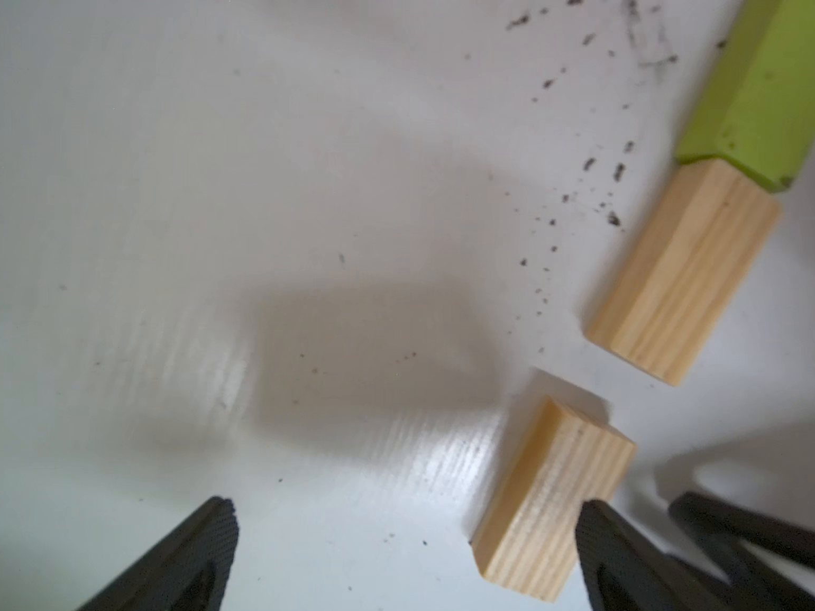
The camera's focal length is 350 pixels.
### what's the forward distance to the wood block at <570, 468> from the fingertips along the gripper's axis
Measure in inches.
Approx. 0.7 in.

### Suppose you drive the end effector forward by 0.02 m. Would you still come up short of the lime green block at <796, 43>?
Yep.

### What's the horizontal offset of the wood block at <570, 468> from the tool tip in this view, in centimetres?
5.2 cm to the right.

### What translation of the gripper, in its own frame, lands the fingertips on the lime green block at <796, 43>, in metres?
0.105 m to the right; 0.107 m up; 0.054 m forward.

